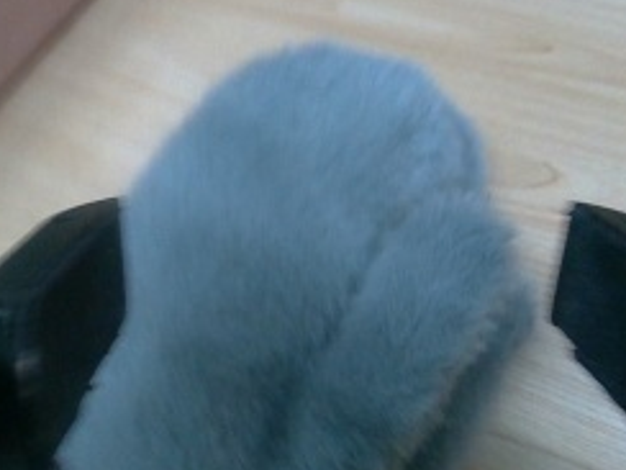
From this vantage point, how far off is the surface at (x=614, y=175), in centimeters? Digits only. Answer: 21.1
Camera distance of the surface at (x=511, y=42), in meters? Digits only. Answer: 0.246
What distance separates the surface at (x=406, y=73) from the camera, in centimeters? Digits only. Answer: 16.8
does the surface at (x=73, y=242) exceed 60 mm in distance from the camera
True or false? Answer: true
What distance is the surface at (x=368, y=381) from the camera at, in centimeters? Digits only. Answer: 12.3
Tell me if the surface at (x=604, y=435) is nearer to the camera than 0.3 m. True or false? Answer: true
